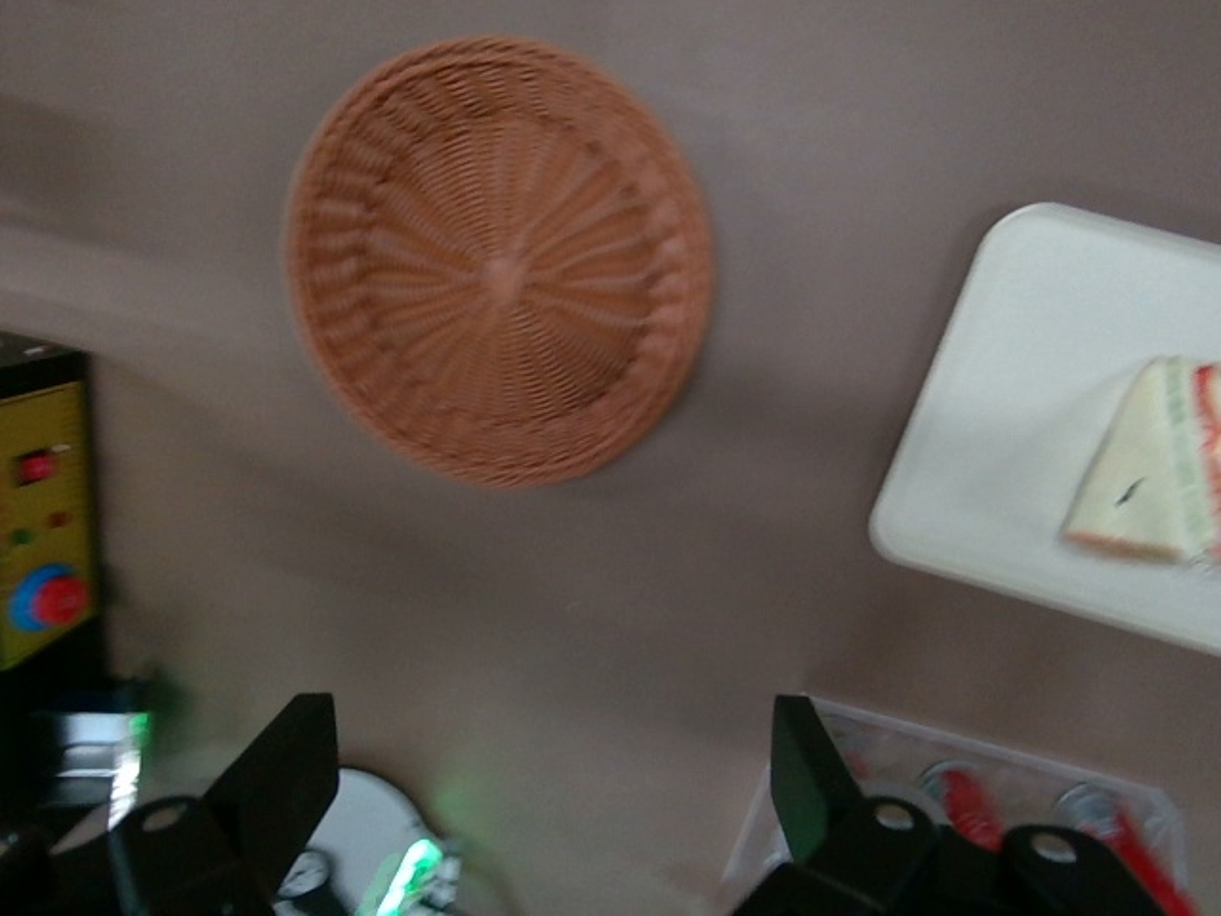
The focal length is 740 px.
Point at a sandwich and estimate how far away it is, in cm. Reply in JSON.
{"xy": [1147, 468], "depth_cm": 51.3}
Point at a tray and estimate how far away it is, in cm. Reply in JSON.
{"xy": [1010, 411], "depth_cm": 52.4}
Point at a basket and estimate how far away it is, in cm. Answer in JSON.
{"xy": [500, 256], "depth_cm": 53.4}
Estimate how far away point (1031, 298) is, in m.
0.498
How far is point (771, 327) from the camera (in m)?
0.532
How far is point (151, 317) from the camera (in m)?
0.599
